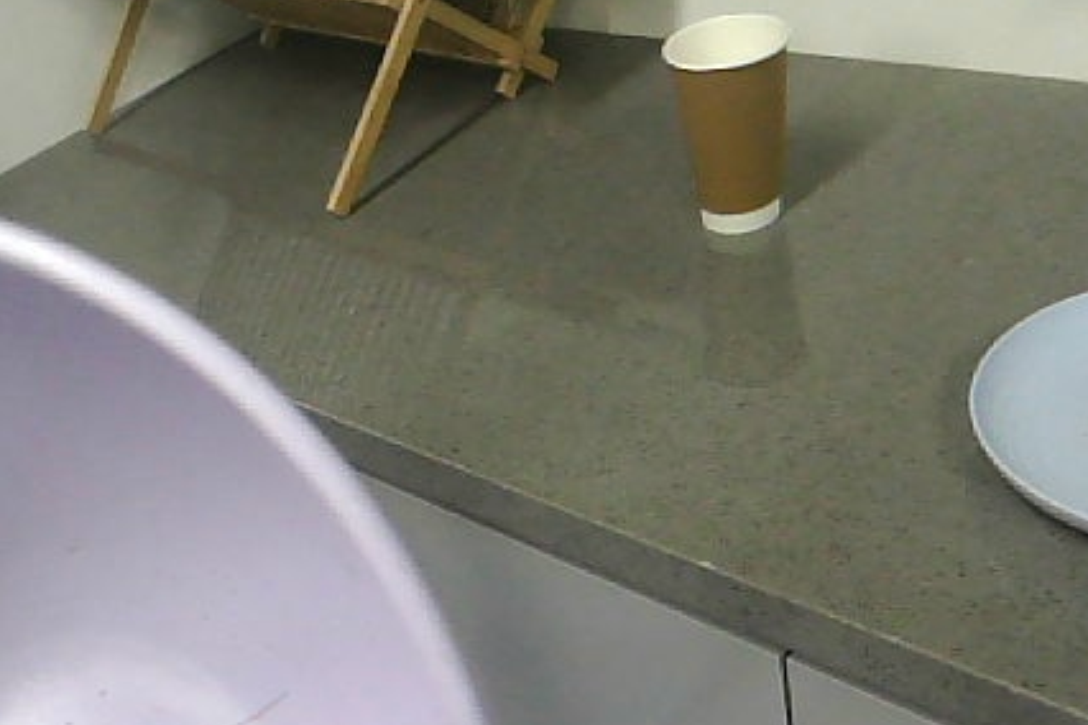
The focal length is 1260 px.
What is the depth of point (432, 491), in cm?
83.5
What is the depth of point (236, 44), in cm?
149.6
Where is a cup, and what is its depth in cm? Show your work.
Pixel: (724, 57)
Edges: (683, 123), (782, 123)
Span in pixels = 782 - 683 = 99 px
Physical span ≈ 6.9 cm
Depth = focal length × physical span / span in pixels = 1260 × 6.9 / 99 = 87.8 cm
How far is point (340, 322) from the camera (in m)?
0.960
